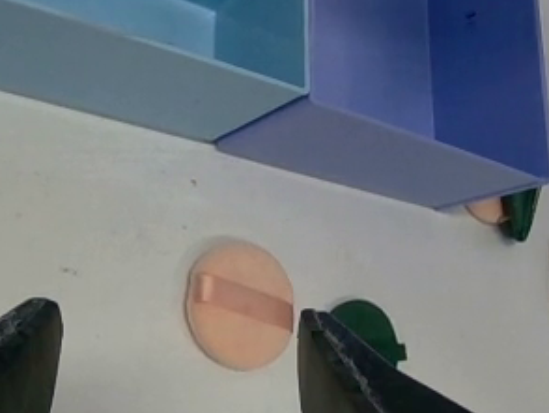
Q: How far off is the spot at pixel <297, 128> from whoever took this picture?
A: I'd say 33.0 centimeters.
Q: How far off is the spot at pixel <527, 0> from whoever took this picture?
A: I'd say 42.8 centimeters.
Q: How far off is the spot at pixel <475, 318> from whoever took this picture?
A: I'd say 45.3 centimeters.
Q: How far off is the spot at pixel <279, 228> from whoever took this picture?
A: I'd say 37.1 centimeters.
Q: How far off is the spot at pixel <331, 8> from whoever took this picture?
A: I'd say 42.9 centimeters.
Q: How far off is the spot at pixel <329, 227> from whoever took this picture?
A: I'd say 39.4 centimeters.
